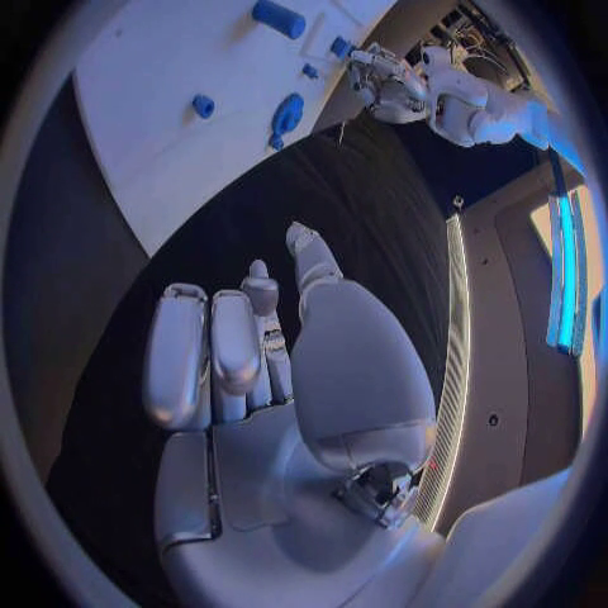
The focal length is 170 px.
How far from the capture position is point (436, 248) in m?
1.362

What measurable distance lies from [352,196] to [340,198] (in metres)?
0.115

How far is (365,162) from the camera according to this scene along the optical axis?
1.103m

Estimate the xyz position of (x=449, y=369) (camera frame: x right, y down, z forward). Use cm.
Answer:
(119.3, 41.9, 100.6)

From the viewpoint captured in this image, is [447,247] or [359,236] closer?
[359,236]

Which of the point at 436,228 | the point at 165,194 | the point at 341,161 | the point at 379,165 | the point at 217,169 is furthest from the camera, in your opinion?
the point at 436,228

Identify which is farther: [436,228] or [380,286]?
[436,228]

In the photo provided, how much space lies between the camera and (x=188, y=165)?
129 mm

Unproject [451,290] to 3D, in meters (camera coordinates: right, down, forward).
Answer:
(1.542, -0.106, 1.315)

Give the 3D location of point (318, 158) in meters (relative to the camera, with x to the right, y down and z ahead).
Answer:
(0.113, -0.684, 0.865)

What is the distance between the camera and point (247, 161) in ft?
0.732

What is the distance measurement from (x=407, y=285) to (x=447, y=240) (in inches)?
60.16

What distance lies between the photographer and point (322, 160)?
876 millimetres

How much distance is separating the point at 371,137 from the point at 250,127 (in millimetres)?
1834

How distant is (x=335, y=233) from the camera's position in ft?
2.592

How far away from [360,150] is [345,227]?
2.594 ft

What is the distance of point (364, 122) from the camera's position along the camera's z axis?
4.497 feet

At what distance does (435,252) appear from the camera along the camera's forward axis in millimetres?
1322

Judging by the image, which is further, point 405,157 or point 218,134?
point 405,157

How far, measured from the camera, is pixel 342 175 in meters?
0.927

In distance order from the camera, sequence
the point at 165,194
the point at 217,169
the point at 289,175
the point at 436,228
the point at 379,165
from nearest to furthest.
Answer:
1. the point at 165,194
2. the point at 217,169
3. the point at 289,175
4. the point at 379,165
5. the point at 436,228

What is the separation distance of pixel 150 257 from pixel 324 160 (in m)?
1.032

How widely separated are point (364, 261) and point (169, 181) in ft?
2.816
